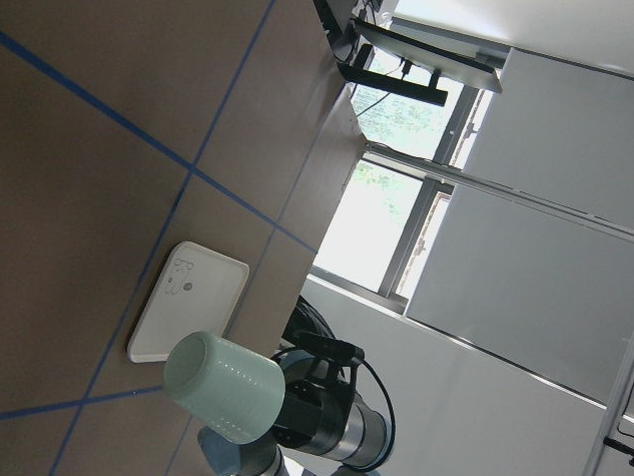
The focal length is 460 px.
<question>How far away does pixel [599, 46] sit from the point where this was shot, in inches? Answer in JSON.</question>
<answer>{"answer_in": 95.0}</answer>
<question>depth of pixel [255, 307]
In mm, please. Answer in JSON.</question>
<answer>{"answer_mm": 1204}</answer>
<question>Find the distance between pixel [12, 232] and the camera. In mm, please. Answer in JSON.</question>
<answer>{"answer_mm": 505}</answer>
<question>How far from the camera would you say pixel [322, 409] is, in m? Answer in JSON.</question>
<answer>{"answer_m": 0.508}</answer>
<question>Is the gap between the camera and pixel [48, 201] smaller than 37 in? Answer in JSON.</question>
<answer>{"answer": true}</answer>
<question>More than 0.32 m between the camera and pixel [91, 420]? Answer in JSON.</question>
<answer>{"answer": true}</answer>
